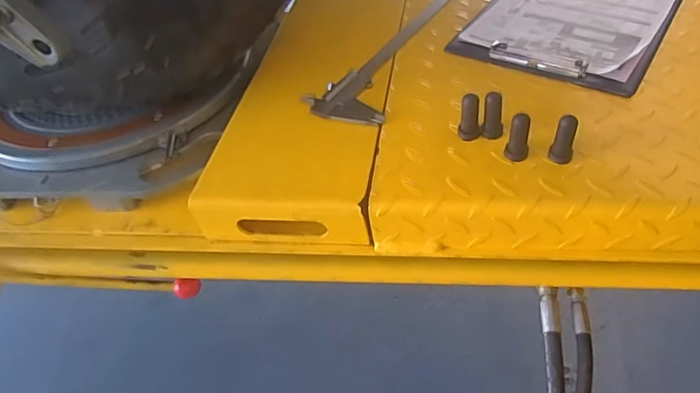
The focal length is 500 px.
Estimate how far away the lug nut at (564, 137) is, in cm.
46.6
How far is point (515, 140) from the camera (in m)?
0.462
